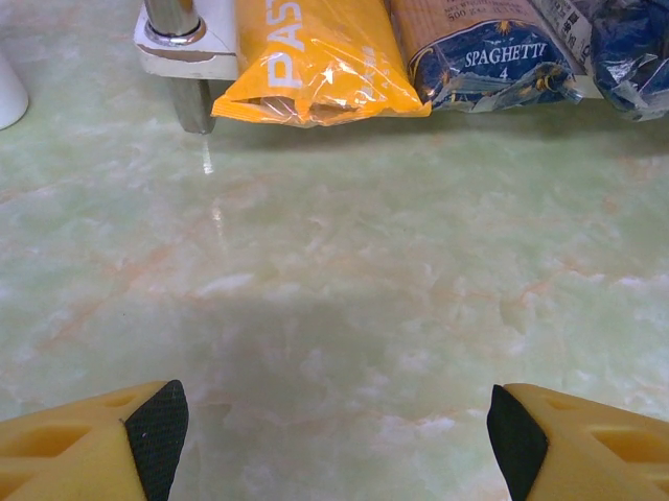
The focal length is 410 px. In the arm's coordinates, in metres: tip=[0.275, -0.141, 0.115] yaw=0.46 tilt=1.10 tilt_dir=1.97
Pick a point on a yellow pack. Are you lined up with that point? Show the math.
Yellow pack: at (321, 63)
Where the gripper would land if lowered vertically: (311, 443)
Gap right in the image: about -0.009 m (measured parallel to the ground, though from here the point appears right of the landing spot)
Gap up in the image: about 0.128 m
Image right, in the arm's axes = (cos(yaw), sin(yaw)) = (cos(0.46), sin(0.46)) = (0.896, 0.444)
Image up, in the arm's axes = (-sin(yaw), cos(yaw)) = (-0.444, 0.896)
Move = gap right * image right + gap up * image up = -0.009 * (0.896, 0.444) + 0.128 * (-0.444, 0.896) = (-0.065, 0.111) m
Target = tip + move = (0.275, -0.141) + (-0.065, 0.111) = (0.210, -0.030) m
Distance to move = sqrt((-0.065)^2 + 0.111^2) = 0.129 m
Lined up (within 0.02 m)? 0.129 >= 0.02, so no
